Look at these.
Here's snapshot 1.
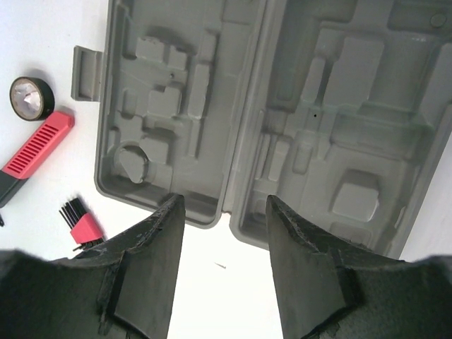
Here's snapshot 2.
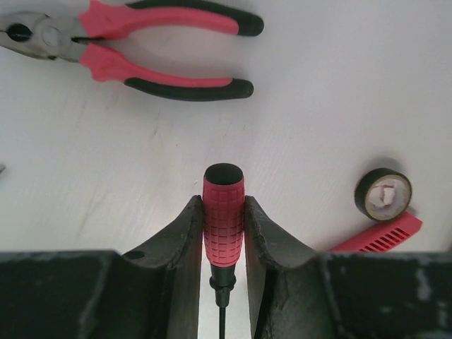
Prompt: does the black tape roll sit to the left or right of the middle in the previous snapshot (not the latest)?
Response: left

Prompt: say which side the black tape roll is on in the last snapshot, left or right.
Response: right

